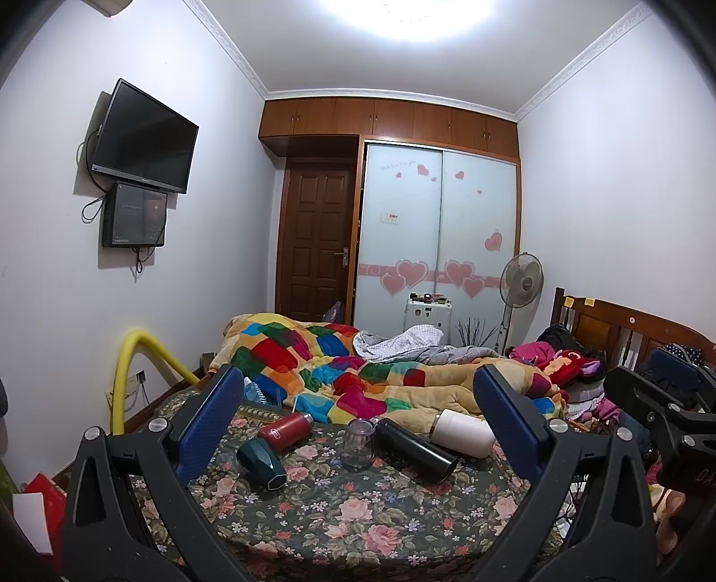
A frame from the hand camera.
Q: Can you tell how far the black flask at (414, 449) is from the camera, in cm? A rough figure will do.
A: 44 centimetres
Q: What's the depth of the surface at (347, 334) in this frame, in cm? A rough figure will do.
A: 132 centimetres
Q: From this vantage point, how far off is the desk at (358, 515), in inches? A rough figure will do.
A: 13 inches
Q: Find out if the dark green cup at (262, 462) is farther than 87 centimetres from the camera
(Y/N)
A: N
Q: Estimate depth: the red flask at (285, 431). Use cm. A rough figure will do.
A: 48 centimetres
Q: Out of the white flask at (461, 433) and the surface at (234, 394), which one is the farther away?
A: The white flask at (461, 433)
